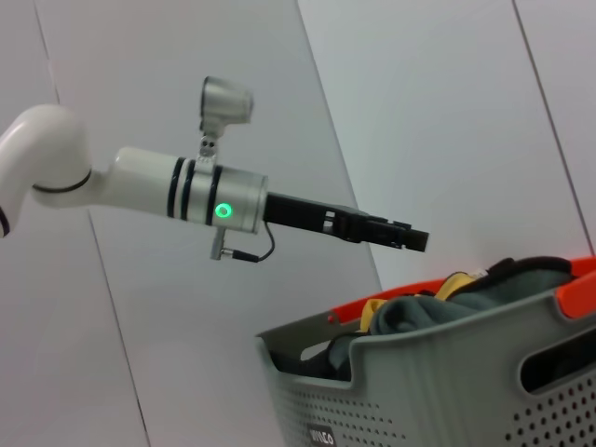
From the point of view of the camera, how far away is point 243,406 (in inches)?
28.95

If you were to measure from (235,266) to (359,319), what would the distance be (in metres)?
0.181

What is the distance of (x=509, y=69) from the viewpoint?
1.855 feet

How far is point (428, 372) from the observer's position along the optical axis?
373mm

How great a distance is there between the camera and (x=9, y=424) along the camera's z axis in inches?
24.31

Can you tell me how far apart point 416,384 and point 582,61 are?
31.3 cm

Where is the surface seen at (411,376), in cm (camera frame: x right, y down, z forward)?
(7.2, 10.2, 38.0)

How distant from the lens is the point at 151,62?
759 millimetres

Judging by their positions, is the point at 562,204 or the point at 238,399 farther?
the point at 238,399

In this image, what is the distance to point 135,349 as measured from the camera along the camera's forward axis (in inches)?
26.95

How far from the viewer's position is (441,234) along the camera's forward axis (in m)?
0.701

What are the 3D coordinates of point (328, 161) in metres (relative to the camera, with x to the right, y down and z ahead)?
(0.037, -0.097, 0.860)

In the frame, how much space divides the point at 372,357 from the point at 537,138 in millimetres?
288

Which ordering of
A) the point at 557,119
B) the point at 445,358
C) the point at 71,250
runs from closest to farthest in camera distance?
the point at 445,358 < the point at 557,119 < the point at 71,250

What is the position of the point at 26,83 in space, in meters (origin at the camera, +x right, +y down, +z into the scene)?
(-0.333, -0.170, 0.682)

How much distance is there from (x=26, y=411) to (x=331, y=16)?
2.104 feet

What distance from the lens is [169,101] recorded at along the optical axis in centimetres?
76.1

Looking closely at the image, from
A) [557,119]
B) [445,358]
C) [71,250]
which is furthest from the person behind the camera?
[71,250]

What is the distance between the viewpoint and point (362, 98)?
794 mm

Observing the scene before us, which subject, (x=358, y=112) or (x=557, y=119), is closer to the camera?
(x=557, y=119)

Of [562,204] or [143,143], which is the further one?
[143,143]

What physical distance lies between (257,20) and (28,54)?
323 millimetres

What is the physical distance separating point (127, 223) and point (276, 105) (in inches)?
11.11
